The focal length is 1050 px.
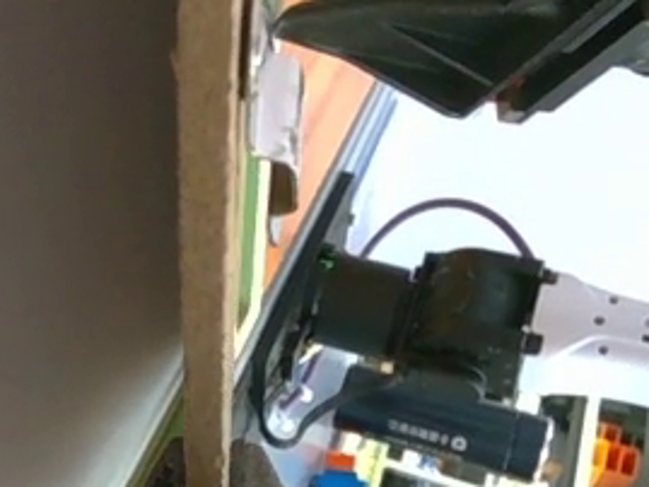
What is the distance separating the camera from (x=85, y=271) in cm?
32.0

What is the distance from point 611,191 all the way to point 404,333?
1.204 feet

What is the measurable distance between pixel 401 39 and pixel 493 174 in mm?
616

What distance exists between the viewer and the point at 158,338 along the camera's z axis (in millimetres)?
408

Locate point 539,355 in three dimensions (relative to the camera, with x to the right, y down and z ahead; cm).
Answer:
(12.3, 6.7, 62.1)

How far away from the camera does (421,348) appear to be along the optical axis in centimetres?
64.9

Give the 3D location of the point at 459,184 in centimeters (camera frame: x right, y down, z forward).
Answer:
(12.2, -5.3, 99.4)

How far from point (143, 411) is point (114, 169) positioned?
4.82 inches

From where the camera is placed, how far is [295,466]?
867 millimetres

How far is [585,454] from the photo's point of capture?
480.3 centimetres

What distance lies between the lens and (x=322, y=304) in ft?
2.231

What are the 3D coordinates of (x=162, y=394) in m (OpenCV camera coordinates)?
(-0.068, 0.063, 0.431)

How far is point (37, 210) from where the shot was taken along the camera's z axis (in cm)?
28.0

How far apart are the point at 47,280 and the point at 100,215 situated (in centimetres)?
3.6

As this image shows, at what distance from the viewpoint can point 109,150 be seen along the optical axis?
0.322 m

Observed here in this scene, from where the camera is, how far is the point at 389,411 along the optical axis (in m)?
1.023

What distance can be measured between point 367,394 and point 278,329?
1.340 feet
